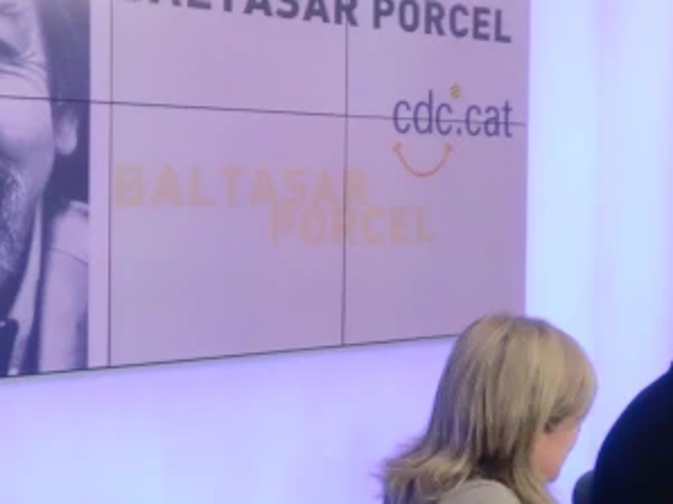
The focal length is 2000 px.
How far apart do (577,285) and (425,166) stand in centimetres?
96

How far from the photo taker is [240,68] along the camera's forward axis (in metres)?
4.61

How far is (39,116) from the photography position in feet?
13.5

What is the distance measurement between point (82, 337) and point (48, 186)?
1.08ft

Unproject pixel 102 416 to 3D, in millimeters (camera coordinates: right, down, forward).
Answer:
(-498, 353, 4310)

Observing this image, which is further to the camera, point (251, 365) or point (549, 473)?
point (251, 365)

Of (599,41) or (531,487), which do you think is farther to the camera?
(599,41)

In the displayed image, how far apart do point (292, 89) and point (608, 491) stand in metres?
1.67

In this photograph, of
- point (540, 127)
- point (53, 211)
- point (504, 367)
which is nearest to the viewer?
point (504, 367)

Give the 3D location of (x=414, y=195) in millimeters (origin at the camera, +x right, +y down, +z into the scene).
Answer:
(202, -146, 5165)

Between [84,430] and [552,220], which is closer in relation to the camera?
[84,430]

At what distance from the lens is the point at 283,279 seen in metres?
4.74

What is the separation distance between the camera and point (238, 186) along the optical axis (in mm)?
4609

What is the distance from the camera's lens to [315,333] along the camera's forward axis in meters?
4.84

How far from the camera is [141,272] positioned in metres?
4.36

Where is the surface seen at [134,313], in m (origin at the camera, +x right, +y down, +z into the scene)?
(-0.43, 0.13, 4.34)

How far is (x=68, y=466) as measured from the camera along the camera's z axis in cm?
424

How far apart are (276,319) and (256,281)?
12cm

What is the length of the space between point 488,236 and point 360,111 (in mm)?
656

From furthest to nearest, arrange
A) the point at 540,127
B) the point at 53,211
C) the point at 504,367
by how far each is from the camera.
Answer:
1. the point at 540,127
2. the point at 53,211
3. the point at 504,367

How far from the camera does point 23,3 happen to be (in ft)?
13.4

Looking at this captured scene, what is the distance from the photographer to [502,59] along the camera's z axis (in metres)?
5.50

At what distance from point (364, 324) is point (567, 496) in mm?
1318
